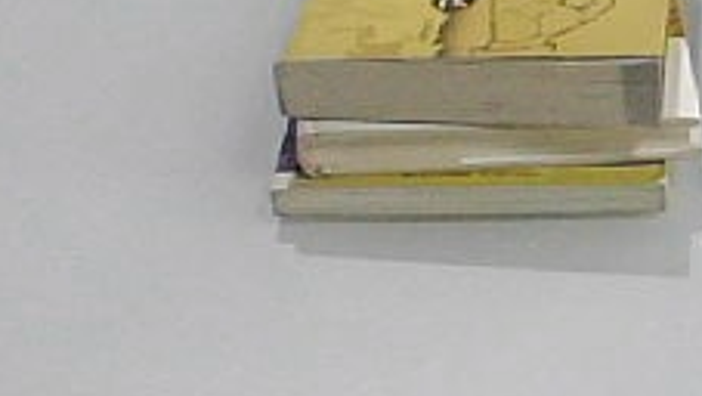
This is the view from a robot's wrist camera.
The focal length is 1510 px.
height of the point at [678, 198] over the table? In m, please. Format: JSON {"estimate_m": 0.000}
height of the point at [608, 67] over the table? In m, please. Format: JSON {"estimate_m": 0.064}
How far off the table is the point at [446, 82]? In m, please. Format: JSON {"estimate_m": 0.055}
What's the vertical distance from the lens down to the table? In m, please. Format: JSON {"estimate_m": 0.345}
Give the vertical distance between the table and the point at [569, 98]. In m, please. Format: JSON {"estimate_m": 0.050}
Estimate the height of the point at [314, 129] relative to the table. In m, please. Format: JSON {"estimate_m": 0.035}
